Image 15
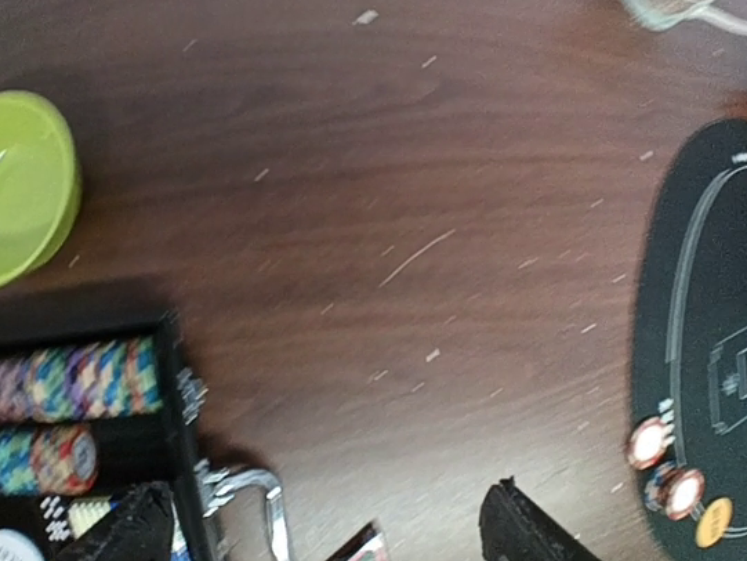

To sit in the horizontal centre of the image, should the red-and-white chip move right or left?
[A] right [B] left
B
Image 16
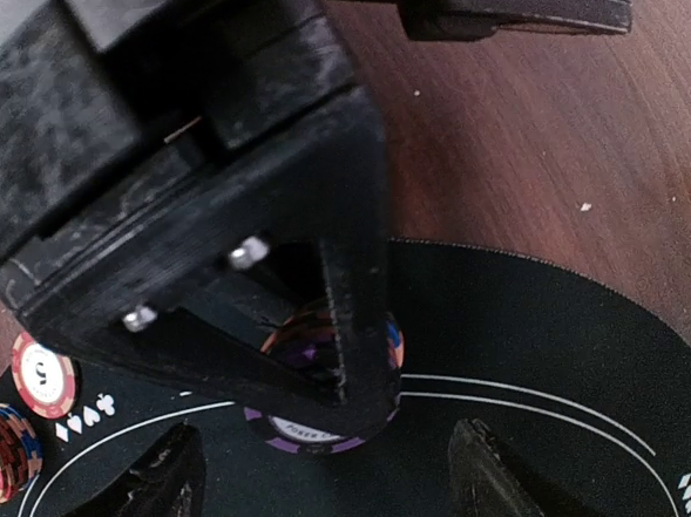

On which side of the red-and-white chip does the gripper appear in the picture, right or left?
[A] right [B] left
A
